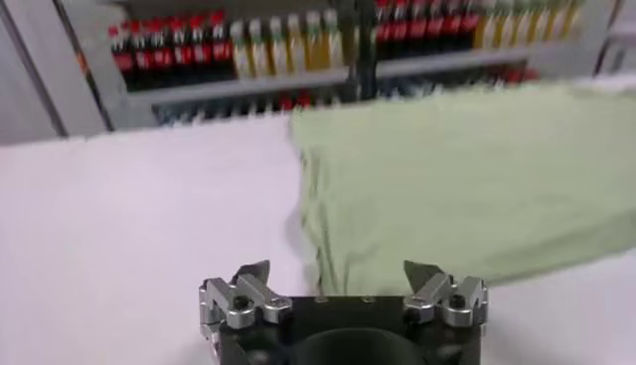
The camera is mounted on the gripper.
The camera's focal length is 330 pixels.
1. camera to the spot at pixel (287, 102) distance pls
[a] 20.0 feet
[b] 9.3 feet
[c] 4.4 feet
c
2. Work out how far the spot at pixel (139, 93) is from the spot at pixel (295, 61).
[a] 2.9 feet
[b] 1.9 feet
b
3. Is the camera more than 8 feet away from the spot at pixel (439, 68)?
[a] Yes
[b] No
b
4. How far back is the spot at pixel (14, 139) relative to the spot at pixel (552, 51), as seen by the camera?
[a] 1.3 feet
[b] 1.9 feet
b
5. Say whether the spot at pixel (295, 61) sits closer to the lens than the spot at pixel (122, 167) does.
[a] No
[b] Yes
a
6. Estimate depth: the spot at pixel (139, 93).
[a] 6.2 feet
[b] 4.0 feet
b
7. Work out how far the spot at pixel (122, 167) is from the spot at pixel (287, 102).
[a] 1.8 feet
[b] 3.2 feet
b
